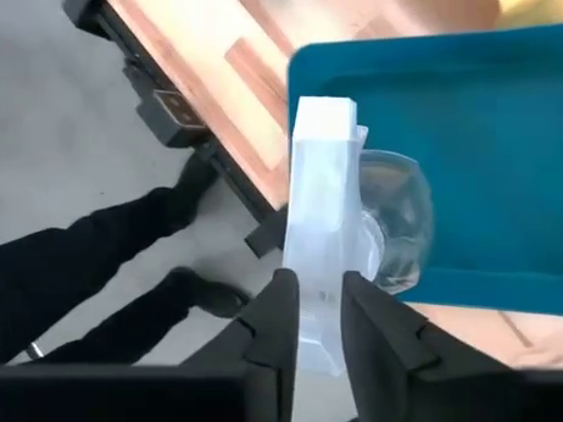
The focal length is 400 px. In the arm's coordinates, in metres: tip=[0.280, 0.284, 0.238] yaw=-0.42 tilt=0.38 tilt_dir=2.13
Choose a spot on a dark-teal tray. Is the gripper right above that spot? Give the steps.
Dark-teal tray: pixel (527, 133)
Spot straight below the gripper: (322, 284)
Gap right in the picture ≈ 0.105 m
Gap up in the picture ≈ 0.054 m
Picture right, in the arm's axes = (cos(yaw), sin(yaw)) = (cos(-0.42), sin(-0.42)) = (0.913, -0.408)
Picture up, in the arm's axes = (-sin(yaw), cos(yaw)) = (0.408, 0.913)
Move = gap right × picture right + gap up × picture up = 0.105 × (0.913, -0.408) + 0.054 × (0.408, 0.913) = (0.118, 0.006) m
New position = tip + move = (0.280, 0.284) + (0.118, 0.006) = (0.398, 0.290) m
Length of the move = √(0.118² + 0.006²) = 0.118 m
Lined up (within 0.02 m)? 0.118 ≥ 0.02, so no
